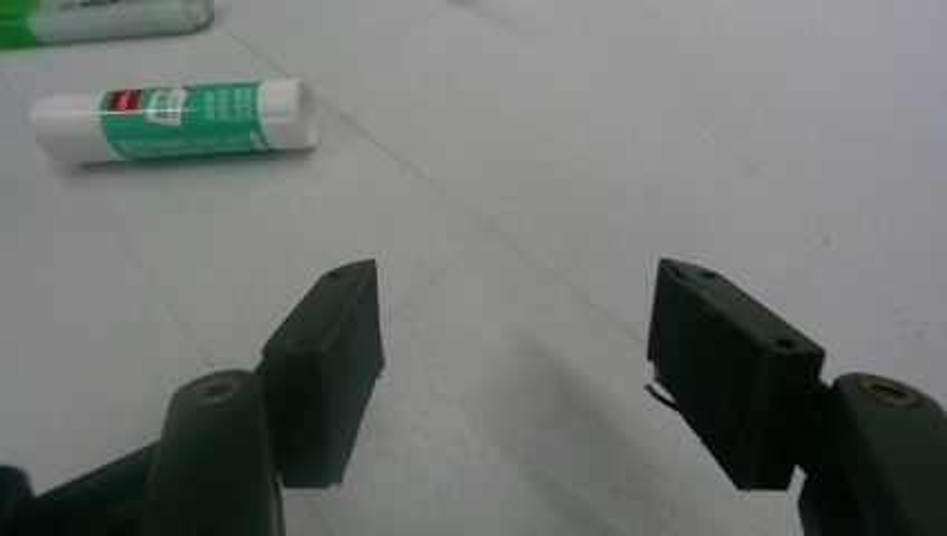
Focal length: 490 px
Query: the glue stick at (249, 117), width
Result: 2 centimeters
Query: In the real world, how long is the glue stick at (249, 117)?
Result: 10 centimeters
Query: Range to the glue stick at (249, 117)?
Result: 17 centimeters
